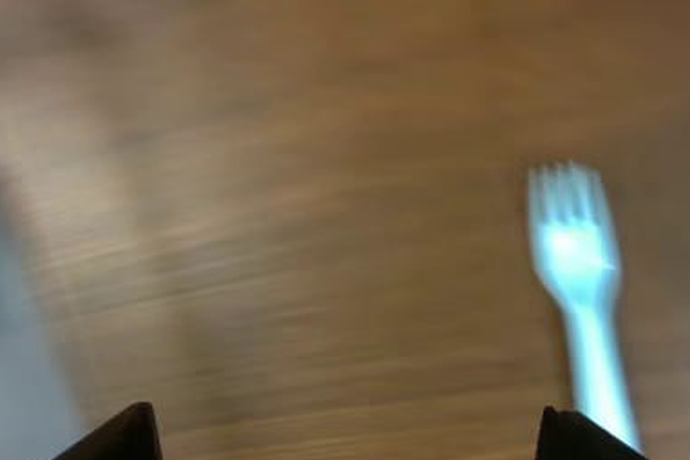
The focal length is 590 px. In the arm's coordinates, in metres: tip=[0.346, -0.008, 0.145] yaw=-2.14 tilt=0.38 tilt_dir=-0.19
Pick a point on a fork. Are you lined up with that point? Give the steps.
Fork: pixel (573, 230)
Going straight down, the gripper lands at: (419, 270)
Error right in the picture ≈ 0.061 m
Error up in the picture ≈ 0.019 m
Picture right, in the arm's axes = (cos(yaw), sin(yaw)) = (cos(-2.14), sin(-2.14)) = (-0.539, -0.842)
Picture up, in the arm's axes = (-sin(yaw), cos(yaw)) = (0.842, -0.539)
Move = error right × picture right + error up × picture up = 0.061 × (-0.539, -0.842) + 0.019 × (0.842, -0.539) = (-0.017, -0.062) m
Goal = tip + move = (0.346, -0.008) + (-0.017, -0.062) = (0.329, -0.070) m
Distance to move = √((-0.017)² + (-0.062)²) = 0.064 m
Lined up (within 0.02 m)? 0.064 ≥ 0.02, so no
